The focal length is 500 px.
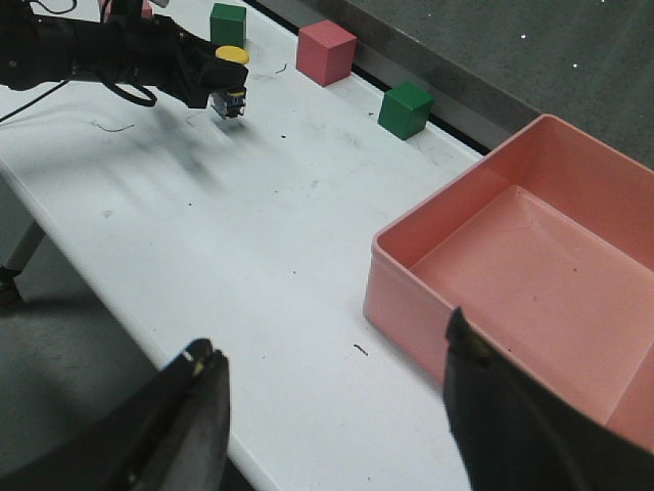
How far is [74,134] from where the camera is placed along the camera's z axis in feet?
1.912

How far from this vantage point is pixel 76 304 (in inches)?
49.61

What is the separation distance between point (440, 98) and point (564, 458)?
659 mm

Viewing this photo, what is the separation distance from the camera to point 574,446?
2.69 inches

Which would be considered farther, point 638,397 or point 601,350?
point 601,350

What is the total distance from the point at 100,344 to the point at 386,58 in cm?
93.6

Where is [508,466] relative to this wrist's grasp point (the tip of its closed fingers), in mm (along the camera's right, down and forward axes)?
(26, 5, -37)

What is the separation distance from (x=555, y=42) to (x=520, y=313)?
0.432 meters

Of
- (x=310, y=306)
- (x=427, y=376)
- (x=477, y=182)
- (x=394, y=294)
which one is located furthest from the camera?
(x=477, y=182)

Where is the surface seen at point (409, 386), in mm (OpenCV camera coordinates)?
(73, 131, 434)

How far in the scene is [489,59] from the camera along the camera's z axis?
0.652 metres

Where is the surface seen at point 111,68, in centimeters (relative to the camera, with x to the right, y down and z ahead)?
(-20.2, -15.7, 48.3)

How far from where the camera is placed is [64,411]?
108.3cm

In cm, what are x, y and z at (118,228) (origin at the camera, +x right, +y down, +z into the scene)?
(-20.4, -0.5, 50.2)

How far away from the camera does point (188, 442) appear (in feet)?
0.293

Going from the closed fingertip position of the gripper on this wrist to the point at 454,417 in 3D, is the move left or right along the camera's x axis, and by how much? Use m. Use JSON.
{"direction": "right", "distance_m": 0.025}

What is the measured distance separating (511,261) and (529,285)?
3.3 centimetres

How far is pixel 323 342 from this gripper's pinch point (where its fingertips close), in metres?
0.341

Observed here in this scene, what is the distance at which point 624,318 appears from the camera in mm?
514

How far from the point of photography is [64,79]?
47.2 centimetres

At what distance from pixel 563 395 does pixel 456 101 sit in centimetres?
38.3

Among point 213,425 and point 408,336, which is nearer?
point 213,425

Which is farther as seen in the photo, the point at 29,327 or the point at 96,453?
the point at 29,327

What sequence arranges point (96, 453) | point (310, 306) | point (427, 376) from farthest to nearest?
point (310, 306) > point (427, 376) > point (96, 453)

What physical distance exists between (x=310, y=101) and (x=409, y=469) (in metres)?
0.486

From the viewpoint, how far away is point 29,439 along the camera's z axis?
1.036 meters

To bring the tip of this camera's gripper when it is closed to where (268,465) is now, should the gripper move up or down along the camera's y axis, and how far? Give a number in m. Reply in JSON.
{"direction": "down", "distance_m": 0.140}
